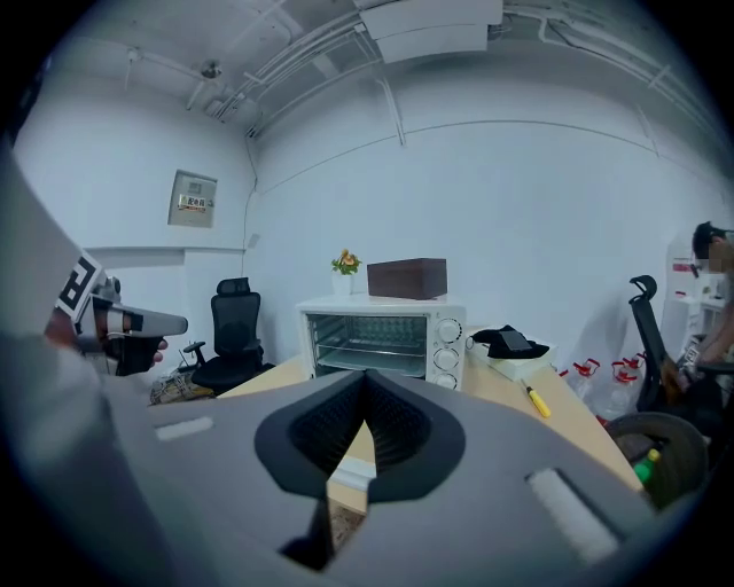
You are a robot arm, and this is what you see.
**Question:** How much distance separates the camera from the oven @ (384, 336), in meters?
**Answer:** 0.647 m

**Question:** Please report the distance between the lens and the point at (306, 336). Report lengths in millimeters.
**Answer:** 466 mm

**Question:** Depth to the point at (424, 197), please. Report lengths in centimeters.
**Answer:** 104.4 cm

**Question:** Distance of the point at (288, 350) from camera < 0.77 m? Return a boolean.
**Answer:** False

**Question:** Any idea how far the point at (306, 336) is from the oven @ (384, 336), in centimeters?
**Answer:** 30.2 cm

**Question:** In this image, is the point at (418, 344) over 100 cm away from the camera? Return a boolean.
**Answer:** False

